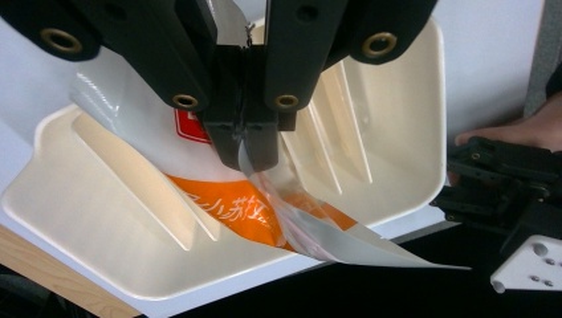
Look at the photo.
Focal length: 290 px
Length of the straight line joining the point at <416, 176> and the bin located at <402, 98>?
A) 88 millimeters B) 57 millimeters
B)
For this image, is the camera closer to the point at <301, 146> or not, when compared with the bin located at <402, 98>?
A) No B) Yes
A)
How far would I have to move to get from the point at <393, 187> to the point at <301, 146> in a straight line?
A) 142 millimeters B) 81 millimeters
B)
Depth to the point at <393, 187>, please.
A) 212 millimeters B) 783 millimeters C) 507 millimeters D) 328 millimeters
A)
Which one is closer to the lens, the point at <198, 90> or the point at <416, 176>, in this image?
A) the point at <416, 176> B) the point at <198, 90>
B)
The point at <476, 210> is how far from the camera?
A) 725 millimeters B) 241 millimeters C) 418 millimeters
B)
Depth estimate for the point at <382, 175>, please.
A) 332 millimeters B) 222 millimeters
B)
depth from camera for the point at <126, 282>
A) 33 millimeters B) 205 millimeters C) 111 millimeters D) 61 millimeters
B)
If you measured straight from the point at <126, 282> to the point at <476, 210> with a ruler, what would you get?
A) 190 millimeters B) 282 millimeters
B)
